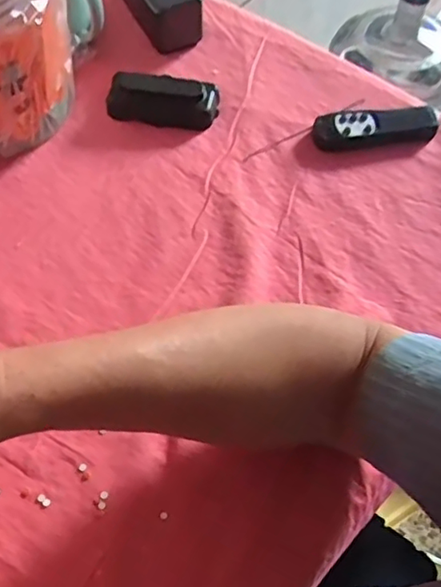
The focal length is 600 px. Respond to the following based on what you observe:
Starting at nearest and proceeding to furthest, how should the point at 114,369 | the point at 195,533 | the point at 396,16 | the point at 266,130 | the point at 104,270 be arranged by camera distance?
the point at 114,369 < the point at 195,533 < the point at 104,270 < the point at 266,130 < the point at 396,16

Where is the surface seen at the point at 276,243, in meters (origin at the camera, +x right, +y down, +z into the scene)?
(0.048, -0.043, 0.544)

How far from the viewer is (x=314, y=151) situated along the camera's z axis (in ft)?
1.985

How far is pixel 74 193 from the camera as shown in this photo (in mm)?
566

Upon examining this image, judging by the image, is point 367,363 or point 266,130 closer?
point 367,363

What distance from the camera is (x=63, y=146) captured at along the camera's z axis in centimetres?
60.5

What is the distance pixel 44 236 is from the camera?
53.6cm

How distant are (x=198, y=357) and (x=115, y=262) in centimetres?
21.9

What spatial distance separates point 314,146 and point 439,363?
1.042 feet

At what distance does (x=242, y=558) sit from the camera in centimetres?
39.6

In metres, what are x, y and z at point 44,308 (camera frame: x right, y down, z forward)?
(-0.149, 0.012, 0.498)

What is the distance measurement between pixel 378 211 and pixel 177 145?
0.199 metres

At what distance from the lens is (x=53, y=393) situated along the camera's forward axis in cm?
27.9

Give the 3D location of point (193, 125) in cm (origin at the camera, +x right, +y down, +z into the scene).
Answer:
(-2.8, -16.3, 61.6)

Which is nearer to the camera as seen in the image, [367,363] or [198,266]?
[367,363]

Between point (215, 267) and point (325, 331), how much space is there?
175mm

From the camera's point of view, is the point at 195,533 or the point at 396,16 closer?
the point at 195,533

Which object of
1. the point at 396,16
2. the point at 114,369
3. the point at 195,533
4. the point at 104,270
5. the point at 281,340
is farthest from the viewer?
the point at 396,16

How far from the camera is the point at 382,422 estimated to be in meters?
0.348

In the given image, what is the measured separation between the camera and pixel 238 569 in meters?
0.392

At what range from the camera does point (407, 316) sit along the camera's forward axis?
1.689 feet

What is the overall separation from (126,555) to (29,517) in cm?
7.6

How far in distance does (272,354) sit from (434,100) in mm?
1216
